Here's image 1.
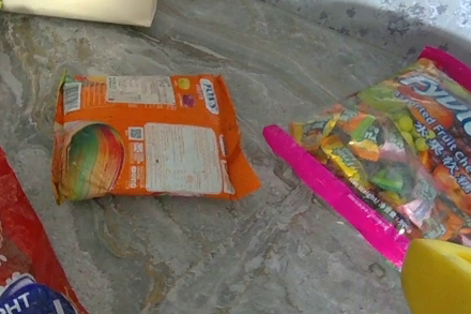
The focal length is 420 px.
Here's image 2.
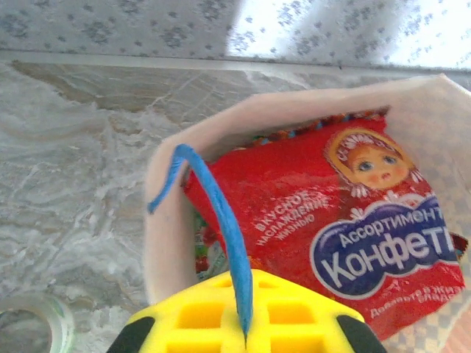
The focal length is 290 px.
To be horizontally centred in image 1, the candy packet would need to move right.
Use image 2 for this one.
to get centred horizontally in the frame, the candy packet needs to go left.
